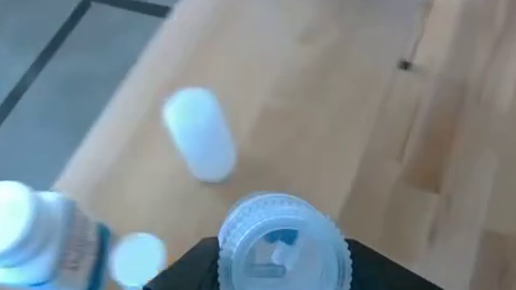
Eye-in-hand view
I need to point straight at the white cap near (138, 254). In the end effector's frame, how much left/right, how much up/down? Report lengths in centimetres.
Left: 6.3 centimetres / down: 3.8 centimetres.
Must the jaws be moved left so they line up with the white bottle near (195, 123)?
Yes.
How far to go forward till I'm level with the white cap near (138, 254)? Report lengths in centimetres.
~7.0 centimetres.
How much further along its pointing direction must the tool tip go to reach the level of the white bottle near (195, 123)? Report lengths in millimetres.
~124 millimetres.
